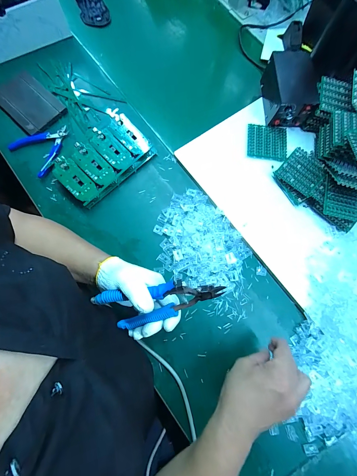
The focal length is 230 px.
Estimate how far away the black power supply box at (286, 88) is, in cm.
52.4
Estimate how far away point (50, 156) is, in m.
0.459
